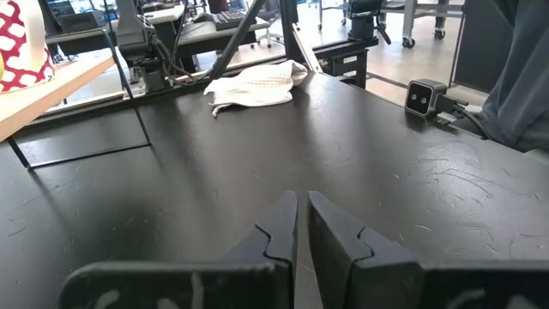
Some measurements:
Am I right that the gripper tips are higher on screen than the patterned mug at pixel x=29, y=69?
no
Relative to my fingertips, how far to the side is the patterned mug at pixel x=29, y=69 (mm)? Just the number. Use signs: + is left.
265
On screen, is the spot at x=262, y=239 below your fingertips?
yes
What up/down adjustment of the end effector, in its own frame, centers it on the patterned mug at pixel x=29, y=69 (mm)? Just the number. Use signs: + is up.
43
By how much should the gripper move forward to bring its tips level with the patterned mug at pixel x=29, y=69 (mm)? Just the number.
198
